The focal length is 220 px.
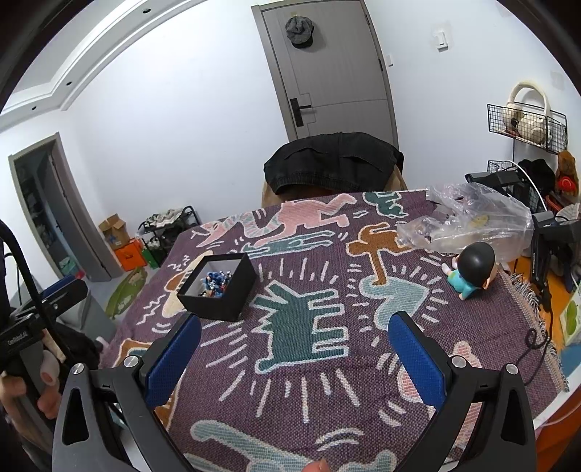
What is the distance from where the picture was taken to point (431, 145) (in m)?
1.060

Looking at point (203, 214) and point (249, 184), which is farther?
point (203, 214)

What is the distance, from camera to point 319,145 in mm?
753

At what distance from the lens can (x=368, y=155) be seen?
26.76 inches

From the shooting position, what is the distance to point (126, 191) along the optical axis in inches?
72.58

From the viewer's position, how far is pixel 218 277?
404 millimetres

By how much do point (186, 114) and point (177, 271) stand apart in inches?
64.72

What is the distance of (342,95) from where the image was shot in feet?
4.580

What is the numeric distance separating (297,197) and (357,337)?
0.605 meters

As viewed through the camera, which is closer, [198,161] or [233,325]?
[233,325]

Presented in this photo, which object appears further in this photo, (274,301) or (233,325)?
(274,301)

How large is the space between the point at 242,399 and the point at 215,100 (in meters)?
1.921

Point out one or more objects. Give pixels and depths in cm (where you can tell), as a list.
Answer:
- cloth (326,276): 39.5 cm
- crumpled clear plastic bag (468,222)
- small black-haired figurine (470,269): 23.6 cm

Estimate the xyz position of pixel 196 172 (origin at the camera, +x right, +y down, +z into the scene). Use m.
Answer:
(-0.869, -0.688, 1.774)

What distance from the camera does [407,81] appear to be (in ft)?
3.316

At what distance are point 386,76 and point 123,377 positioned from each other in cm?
200.4

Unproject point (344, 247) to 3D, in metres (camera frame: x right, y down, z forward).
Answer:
(0.102, -0.004, 0.448)

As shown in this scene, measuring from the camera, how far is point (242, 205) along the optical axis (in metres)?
1.967
